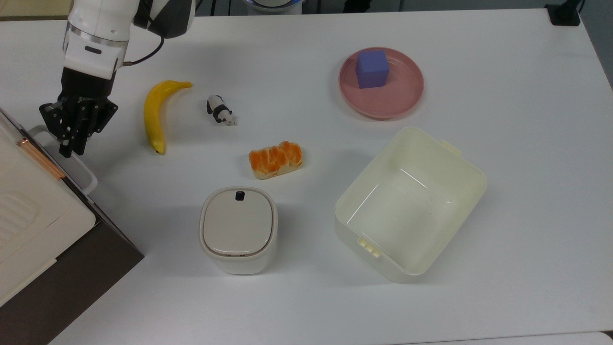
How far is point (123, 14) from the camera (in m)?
0.617
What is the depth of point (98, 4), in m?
0.593
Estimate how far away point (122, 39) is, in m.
0.643
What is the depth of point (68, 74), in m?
0.649
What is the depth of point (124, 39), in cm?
64.5
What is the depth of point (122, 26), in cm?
63.1
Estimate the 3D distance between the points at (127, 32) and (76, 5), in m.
0.073
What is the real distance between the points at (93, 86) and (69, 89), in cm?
3.6
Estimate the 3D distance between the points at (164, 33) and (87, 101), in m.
0.169
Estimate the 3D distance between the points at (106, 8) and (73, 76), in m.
0.122
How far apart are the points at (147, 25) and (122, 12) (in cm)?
10.3
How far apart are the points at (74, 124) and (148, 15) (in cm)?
21.5
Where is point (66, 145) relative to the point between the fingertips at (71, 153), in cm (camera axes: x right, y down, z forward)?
0.8, -1.2, -2.8
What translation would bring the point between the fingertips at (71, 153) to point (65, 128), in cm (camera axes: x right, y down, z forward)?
0.8, -4.0, -3.3
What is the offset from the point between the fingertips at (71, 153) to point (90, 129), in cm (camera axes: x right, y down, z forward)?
3.9, -4.1, -0.9
